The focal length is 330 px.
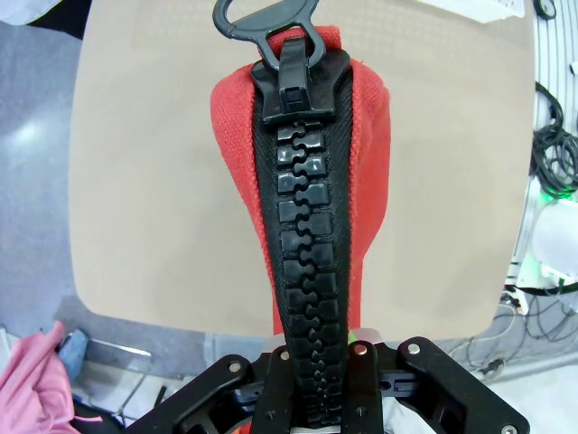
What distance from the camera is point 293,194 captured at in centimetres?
8.0

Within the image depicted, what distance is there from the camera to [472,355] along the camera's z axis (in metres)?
1.475

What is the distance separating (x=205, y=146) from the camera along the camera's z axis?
0.340 m

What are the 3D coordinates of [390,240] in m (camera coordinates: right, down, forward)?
(0.118, 0.021, 0.377)

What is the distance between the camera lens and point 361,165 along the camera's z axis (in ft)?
0.335

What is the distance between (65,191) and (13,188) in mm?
353

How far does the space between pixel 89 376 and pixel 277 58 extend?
77.99 inches

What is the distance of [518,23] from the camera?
319mm

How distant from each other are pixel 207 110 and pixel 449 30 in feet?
1.007

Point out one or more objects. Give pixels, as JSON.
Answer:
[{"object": "pouch", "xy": [365, 181]}]

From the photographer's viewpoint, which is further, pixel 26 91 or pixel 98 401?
pixel 98 401

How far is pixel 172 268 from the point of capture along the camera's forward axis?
1.211 feet

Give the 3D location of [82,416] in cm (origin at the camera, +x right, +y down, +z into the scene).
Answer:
(-90.6, 84.3, 103.9)

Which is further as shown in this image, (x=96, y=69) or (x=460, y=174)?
(x=460, y=174)

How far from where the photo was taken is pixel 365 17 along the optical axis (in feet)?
1.035

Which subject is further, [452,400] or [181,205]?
[181,205]

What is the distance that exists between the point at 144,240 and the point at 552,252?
69.1 cm

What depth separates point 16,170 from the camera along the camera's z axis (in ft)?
3.797
